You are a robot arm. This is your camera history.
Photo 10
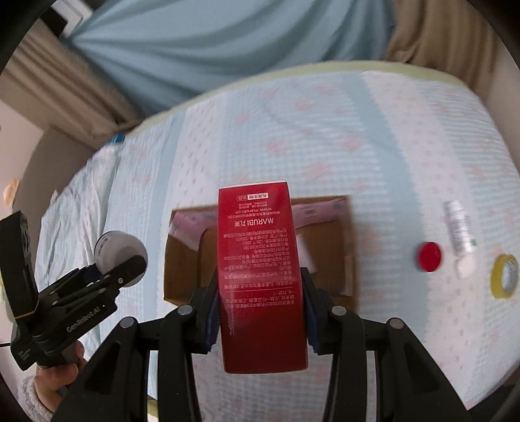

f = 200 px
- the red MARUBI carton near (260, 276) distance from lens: 91mm.
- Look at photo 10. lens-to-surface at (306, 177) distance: 374mm.
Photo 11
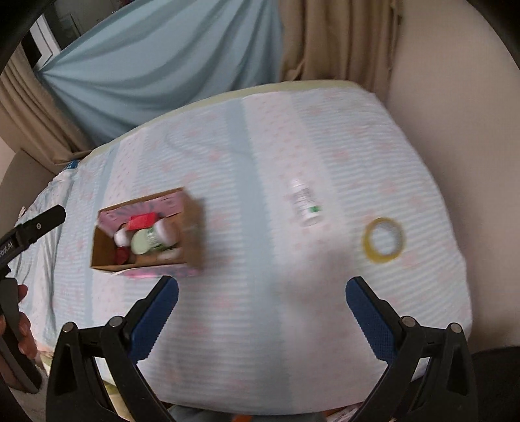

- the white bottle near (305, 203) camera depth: 398mm.
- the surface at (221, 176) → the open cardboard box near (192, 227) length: 170mm.
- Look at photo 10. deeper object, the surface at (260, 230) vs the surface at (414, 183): The surface at (414, 183).
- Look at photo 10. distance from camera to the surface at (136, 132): 686mm.
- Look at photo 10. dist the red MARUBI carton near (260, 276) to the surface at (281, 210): 35mm.
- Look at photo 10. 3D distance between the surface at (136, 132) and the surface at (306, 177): 750mm.
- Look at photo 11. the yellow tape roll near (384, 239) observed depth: 374mm.
